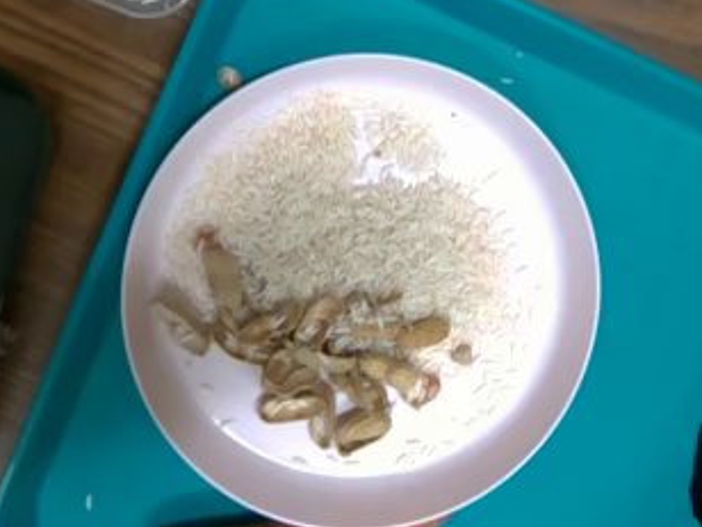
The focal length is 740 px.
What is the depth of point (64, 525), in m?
0.30
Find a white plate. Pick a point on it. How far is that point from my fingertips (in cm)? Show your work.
Where the fingertips would meet: at (336, 438), depth: about 9.5 cm
White plate: at (258, 459), depth: about 29.6 cm
Ahead = object depth - fingertip depth = 29.6 - 9.5 = 20.1 cm
Right of the fingertips: about -3.3 cm
Down from the fingertips: about 8.0 cm
Distance = sqrt(ahead^2 + right^2 + down^2) = sqrt(20.1^2 + (-3.3)^2 + 8.0^2) = 21.9 cm
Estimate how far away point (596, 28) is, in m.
0.31
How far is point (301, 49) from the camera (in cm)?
29.8
